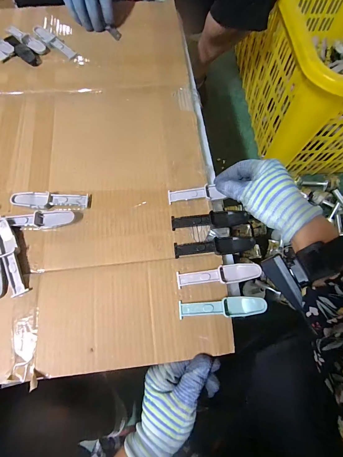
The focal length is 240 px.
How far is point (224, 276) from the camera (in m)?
0.298
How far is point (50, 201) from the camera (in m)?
0.335
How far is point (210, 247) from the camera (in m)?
0.312
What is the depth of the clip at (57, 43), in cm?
44.8
